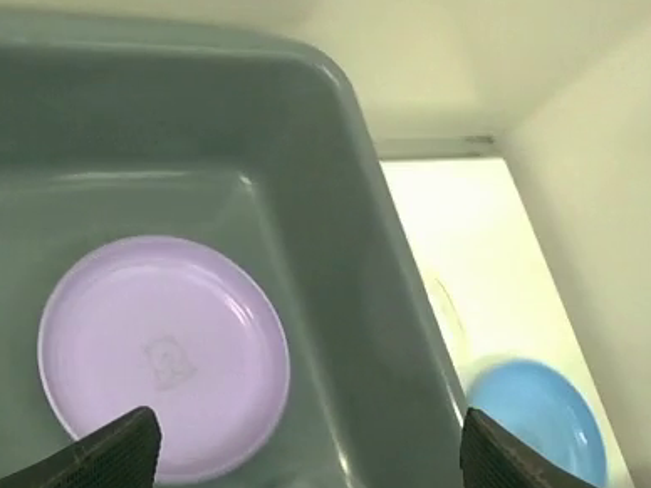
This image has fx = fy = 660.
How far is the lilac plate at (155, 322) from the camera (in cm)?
50.7
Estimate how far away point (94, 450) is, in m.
0.115
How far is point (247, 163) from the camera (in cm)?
60.9
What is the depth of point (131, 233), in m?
0.554
